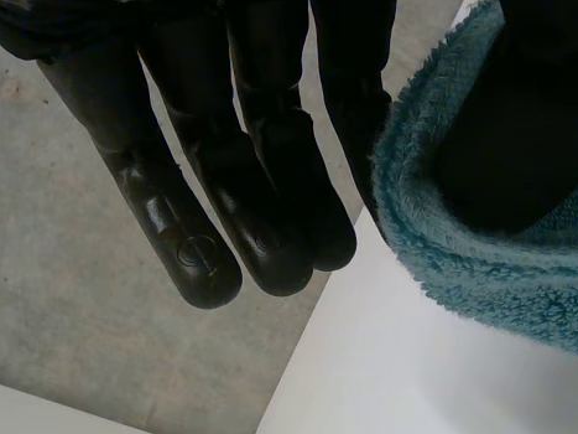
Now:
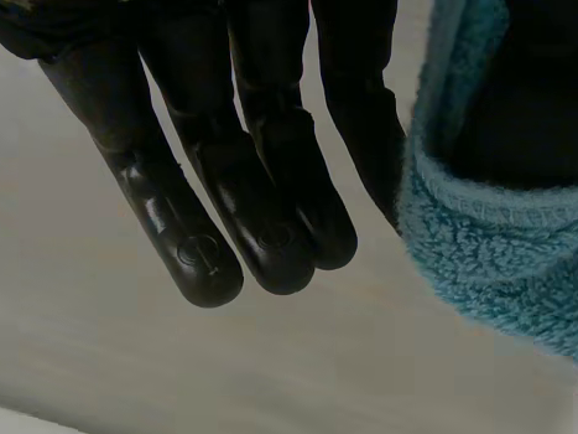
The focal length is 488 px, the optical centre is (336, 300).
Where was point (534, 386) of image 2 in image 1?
[275, 310]
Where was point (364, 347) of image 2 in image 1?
[113, 253]
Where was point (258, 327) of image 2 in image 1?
out of view
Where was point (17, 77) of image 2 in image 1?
out of view
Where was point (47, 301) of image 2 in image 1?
out of view
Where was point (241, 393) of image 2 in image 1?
out of view
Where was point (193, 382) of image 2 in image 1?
out of view
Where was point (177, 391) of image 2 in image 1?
out of view
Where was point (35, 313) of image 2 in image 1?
out of view
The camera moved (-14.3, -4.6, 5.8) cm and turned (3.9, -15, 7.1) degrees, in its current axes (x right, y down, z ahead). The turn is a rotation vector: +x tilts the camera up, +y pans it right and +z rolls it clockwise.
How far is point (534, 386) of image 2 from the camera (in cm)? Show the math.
In image 1: (275, 310)
Lens distortion: small
Without the rotation = (275, 310) rotated by (-3.9, 15, -7.1) degrees = (407, 343)
Parallax in x = 407 − 534 = -127 px
Pixels from centre = 407 − 336 = 71 px
Depth = (focal length × move right − pixels from centre × move ahead) ÷ parallax = (488 × (-14.3) − 71 × 5.8) ÷ (-127) = (-6978.4 − 411.8) ÷ (-127) = -7390.2 ÷ (-127) = 58.2 cm
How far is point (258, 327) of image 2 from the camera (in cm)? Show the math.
In image 1: out of view, so can't triangulate
Depth by eye ≈ 56.3 cm
